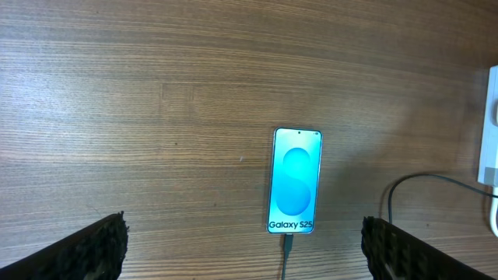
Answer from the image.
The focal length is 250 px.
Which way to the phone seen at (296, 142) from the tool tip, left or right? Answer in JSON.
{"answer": "right"}
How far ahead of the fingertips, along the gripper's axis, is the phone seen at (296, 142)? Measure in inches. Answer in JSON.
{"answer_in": 9.4}
